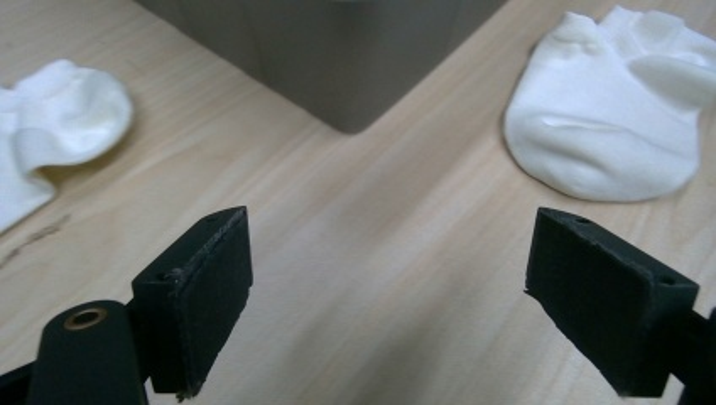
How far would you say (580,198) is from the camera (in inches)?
6.31

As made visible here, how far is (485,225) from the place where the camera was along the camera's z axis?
154 mm

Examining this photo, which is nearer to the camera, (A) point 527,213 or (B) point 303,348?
(B) point 303,348

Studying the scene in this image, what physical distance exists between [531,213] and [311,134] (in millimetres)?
106

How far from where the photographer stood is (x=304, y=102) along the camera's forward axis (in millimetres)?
175

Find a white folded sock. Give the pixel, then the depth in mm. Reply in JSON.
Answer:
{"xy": [602, 127], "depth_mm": 161}

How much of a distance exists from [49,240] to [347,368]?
0.131 m

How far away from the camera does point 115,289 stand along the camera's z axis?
0.139 m

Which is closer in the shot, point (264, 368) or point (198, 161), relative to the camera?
point (264, 368)

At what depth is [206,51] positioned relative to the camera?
20.5 cm

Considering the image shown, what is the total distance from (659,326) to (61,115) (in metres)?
0.229

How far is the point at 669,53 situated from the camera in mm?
207

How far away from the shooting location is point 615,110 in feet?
0.608

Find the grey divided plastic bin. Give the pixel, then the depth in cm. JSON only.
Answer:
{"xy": [338, 51], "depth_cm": 13.2}

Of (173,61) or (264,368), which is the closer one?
(264,368)

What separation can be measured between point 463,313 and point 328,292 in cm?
5.1

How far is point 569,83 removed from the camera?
0.624 feet

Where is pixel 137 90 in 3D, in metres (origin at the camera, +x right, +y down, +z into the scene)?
(-0.115, -0.059, 0.190)

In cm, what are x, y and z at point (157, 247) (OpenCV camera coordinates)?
(-8.1, 1.8, 14.8)
